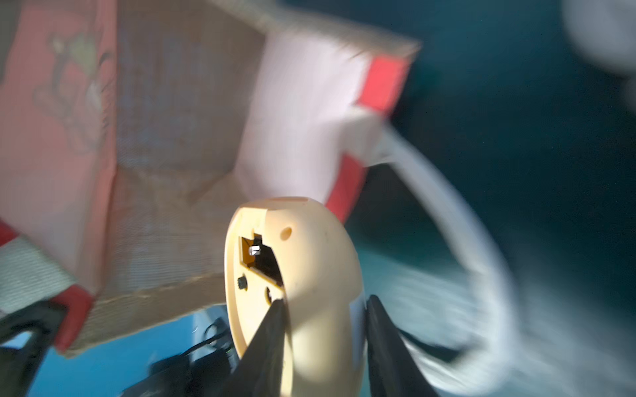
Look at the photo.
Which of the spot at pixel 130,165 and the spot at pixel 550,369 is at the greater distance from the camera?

the spot at pixel 130,165

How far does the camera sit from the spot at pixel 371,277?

7.2 inches

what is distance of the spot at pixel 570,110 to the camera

4.2 inches

